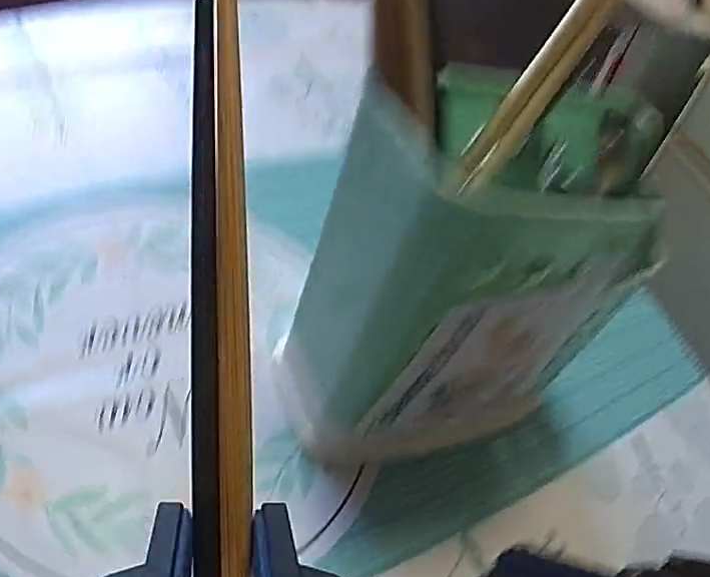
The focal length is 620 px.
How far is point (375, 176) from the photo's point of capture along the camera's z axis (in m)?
0.174

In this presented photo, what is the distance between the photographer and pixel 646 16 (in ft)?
1.825

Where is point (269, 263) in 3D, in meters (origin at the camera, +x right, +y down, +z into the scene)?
(-0.041, -0.012, 0.299)

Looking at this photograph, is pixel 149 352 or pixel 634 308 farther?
pixel 634 308

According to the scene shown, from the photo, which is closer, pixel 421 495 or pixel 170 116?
pixel 421 495

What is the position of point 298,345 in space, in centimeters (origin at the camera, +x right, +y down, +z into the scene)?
(-2.2, 2.2, 24.2)

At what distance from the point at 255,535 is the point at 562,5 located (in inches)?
27.77

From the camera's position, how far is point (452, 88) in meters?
0.169

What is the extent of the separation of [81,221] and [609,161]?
24.0cm

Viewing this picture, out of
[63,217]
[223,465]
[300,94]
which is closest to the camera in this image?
[223,465]

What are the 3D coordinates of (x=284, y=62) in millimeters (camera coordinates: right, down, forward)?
(-47, -170, 440)

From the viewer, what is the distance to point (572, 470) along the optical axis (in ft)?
0.900

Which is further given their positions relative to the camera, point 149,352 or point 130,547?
point 149,352

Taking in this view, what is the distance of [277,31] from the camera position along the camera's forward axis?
0.472 meters

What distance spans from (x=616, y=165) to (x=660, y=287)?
515 millimetres

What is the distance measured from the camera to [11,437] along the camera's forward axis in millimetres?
203

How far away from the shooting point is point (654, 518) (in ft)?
0.888

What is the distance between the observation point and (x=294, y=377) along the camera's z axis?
0.243 meters

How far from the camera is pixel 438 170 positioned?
153mm

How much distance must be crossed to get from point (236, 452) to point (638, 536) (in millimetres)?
239

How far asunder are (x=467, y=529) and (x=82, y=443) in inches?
6.27

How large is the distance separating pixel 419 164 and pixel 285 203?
186mm

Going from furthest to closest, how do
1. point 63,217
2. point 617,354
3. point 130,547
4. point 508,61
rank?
point 508,61 → point 617,354 → point 63,217 → point 130,547
